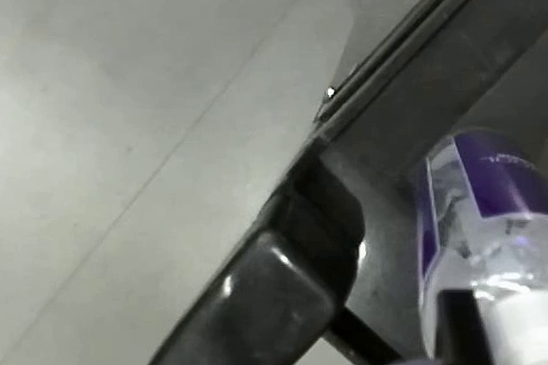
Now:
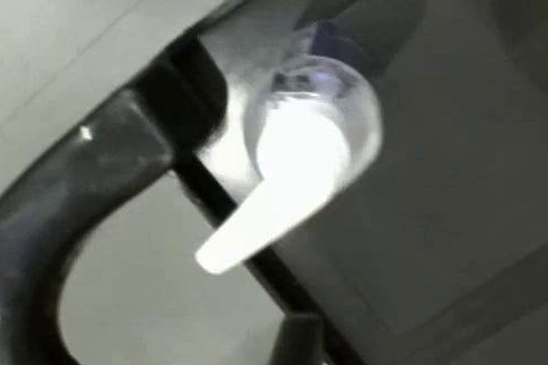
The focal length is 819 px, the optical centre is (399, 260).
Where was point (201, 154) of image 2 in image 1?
[348, 298]
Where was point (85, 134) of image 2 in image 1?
[224, 294]
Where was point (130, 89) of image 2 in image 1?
[267, 231]
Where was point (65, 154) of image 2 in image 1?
[201, 325]
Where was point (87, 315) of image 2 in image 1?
out of view
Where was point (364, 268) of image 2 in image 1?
out of view
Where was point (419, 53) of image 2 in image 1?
out of view
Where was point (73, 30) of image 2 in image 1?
[116, 186]
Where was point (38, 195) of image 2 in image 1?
out of view
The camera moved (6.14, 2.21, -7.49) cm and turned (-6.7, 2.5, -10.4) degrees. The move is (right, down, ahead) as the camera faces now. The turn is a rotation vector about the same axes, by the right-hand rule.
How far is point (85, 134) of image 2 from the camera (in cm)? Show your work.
In image 1: (224, 294)
Lens distortion: small
Corrected for the turn = (224, 294) rotated by (6.7, -2.5, 10.4) degrees = (191, 162)
Disparity in x = 191 − 85 = 106 px
Pixels from centre = 191 − 399 = -208 px
Depth = (focal length × move right − pixels from centre × move ahead) / disparity = (819 × 6.14 − (-208) × (-7.49)) / 106 = (5028.66 − 1557.92) / 106 = 3470.74 / 106 = 32.7 cm
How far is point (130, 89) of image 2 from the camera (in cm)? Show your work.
In image 1: (267, 231)
Lens distortion: small
Corrected for the turn = (267, 231) rotated by (6.7, -2.5, 10.4) degrees = (245, 107)
Disparity in x = 245 − 130 = 115 px
Pixels from centre = 245 − 399 = -154 px
Depth = (focal length × move right − pixels from centre × move ahead) / disparity = (819 × 6.14 − (-154) × (-7.49)) / 115 = (5028.66 − 1153.46) / 115 = 3875.2 / 115 = 33.7 cm
